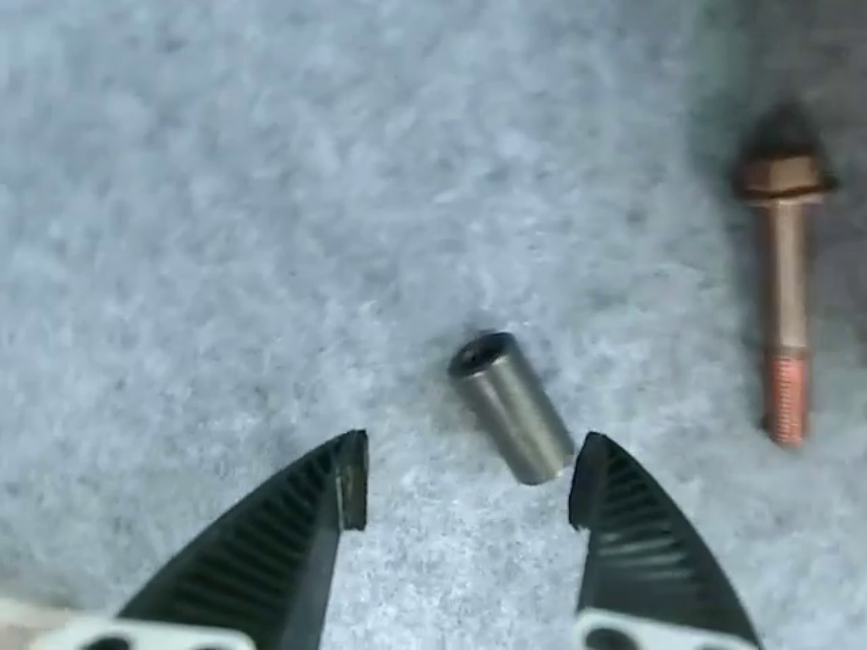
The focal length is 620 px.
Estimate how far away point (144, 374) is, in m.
0.144
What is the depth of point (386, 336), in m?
0.148
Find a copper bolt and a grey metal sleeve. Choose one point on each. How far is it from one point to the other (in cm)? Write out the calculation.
Copper bolt: at (779, 270), depth ≈ 15.4 cm
Grey metal sleeve: at (511, 408), depth ≈ 14.7 cm
Gap in the image plane ≈ 7.5 cm
Depth gap = 15.4 − 14.7 = 0.7 cm
Straight-line distance = √(gap in the image plane² + depth gap²) = √(7.5² + 0.7²) = 7.5 cm
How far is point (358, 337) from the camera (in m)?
0.147
